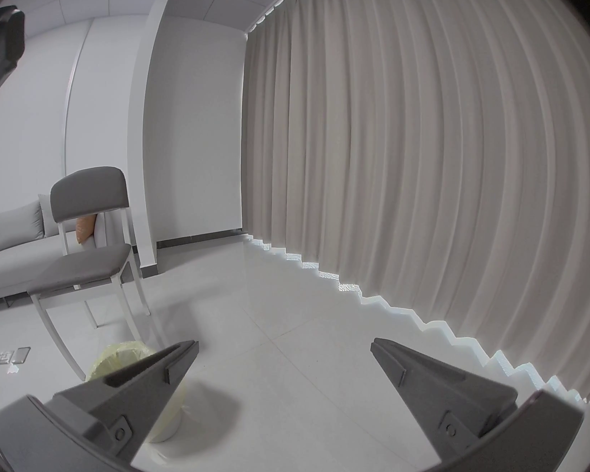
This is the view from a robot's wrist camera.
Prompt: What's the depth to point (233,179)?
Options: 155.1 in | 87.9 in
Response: 87.9 in

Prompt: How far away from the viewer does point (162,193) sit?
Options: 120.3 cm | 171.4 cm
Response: 171.4 cm

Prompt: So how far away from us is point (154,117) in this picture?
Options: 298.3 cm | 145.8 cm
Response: 145.8 cm

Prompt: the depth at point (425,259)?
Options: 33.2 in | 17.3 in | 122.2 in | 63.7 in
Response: 33.2 in

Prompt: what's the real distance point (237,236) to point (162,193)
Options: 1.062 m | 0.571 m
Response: 1.062 m

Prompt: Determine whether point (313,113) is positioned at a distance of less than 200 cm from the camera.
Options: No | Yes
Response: Yes

